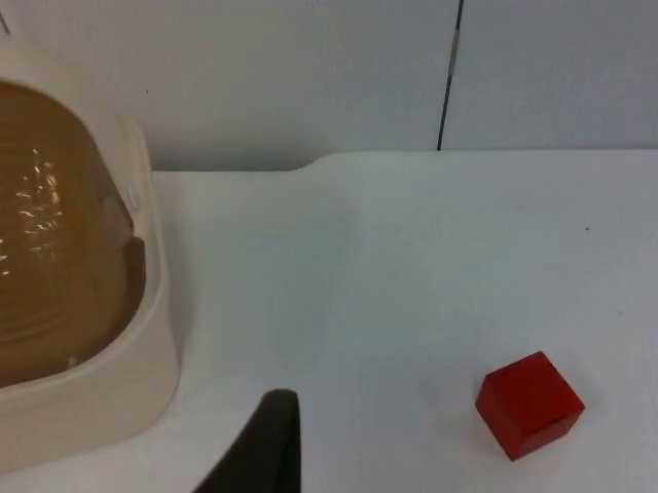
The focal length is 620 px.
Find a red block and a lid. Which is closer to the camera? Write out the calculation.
Red block: pixel (527, 404), depth ≈ 43.8 cm
Lid: pixel (50, 236), depth ≈ 35.6 cm
Depths: 35.6 < 43.8
Closer: lid
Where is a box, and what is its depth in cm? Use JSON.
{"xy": [93, 391], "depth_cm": 39.6}
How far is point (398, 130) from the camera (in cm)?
66.3
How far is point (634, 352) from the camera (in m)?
0.520
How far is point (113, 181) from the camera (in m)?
0.414
